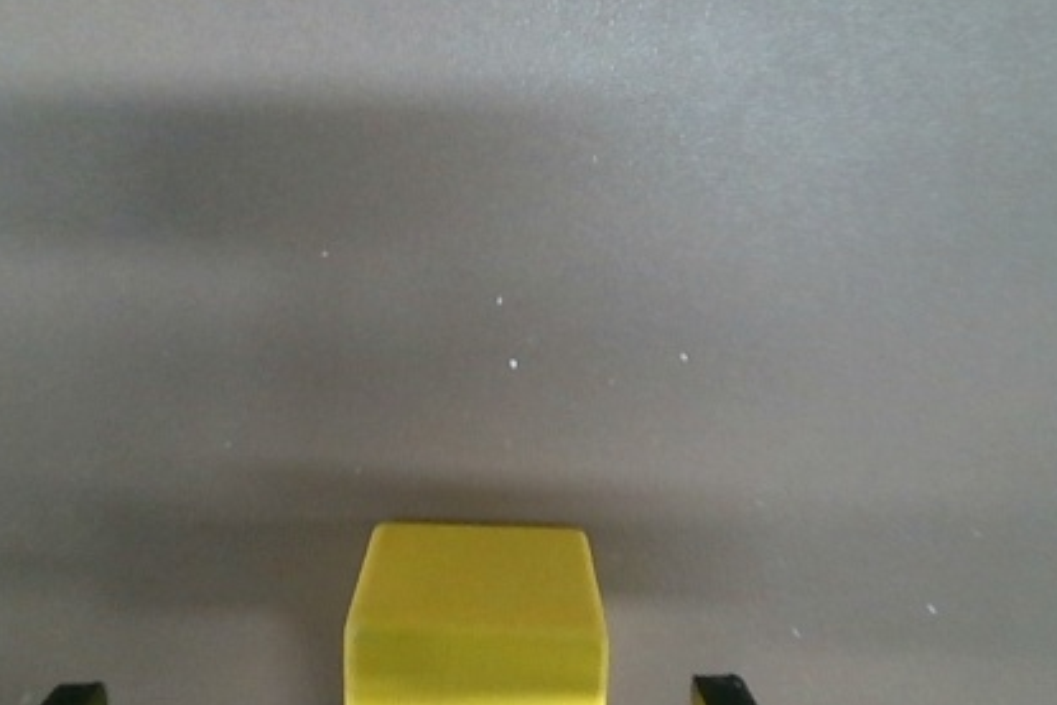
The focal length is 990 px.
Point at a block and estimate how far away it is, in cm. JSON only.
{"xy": [475, 642], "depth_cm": 18.8}
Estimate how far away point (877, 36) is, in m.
0.205
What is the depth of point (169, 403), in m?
0.229
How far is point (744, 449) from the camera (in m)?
0.227
